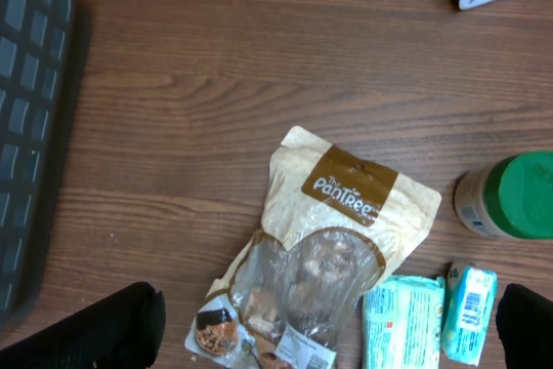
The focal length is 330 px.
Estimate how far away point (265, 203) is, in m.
0.30
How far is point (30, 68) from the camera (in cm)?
25.9
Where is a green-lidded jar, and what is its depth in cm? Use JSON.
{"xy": [521, 196], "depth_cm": 24.1}
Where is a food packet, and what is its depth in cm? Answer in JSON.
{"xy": [403, 302], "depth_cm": 28.8}
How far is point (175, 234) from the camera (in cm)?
32.0
